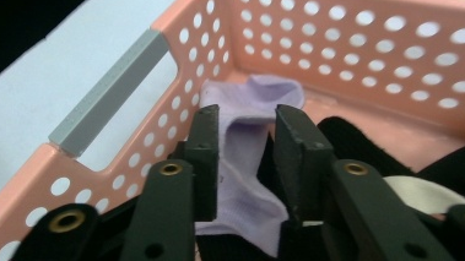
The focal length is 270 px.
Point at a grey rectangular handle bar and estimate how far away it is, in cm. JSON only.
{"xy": [107, 92], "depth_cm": 13.0}
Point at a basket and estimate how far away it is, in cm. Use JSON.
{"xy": [347, 41], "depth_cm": 16.1}
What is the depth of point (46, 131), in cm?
23.6
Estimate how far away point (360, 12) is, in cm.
14.4
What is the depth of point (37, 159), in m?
0.116
